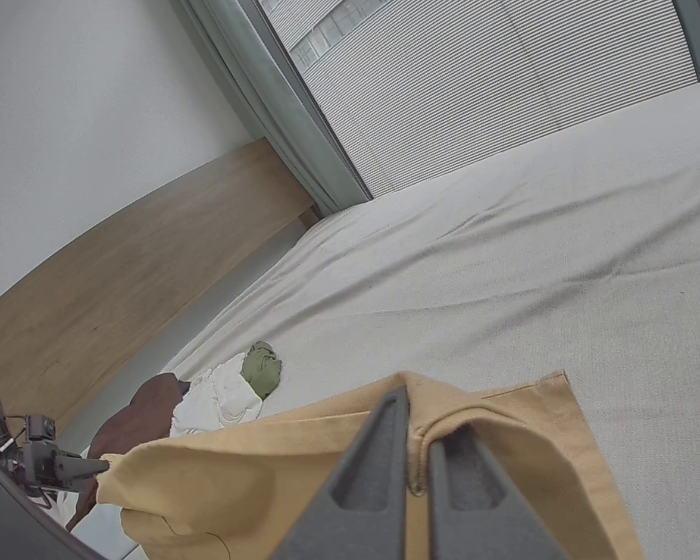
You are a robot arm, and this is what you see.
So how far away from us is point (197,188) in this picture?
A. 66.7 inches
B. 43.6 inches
B
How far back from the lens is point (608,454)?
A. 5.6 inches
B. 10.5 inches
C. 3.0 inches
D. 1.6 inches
A
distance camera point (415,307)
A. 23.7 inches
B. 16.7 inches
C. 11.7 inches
B
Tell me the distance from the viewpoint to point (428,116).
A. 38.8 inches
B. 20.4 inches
A
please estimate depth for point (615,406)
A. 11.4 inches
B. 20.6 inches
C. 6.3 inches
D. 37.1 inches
C
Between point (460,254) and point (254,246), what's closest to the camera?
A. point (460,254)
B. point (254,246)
A
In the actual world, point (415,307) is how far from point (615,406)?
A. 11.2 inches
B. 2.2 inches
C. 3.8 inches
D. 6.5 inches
A
